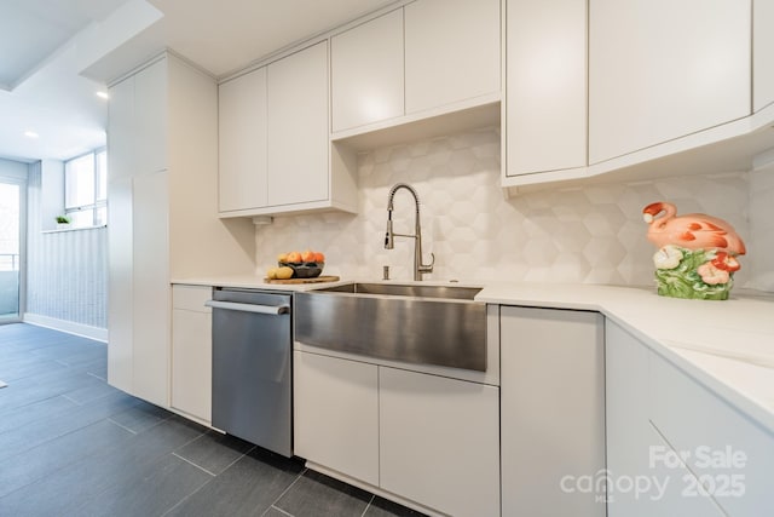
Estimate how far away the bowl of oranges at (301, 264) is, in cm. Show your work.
Opposite edges: (277, 264), (324, 264)
Actual span ≈ 26.3 cm
Apparent span = 324 − 277 = 47 px
Focal length ≈ 290 px
Distance = focal length × actual span ÷ apparent span = 290 × 26.3 ÷ 47 = 162.3 cm
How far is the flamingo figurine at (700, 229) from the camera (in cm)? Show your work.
Opposite edges: (647, 231), (744, 242)
Actual span ≈ 31.4 cm
Apparent span = √((744 − 647)² + (242 − 231)²) = 98 px
Distance = focal length × actual span ÷ apparent span = 290 × 31.4 ÷ 98 = 92.9 cm
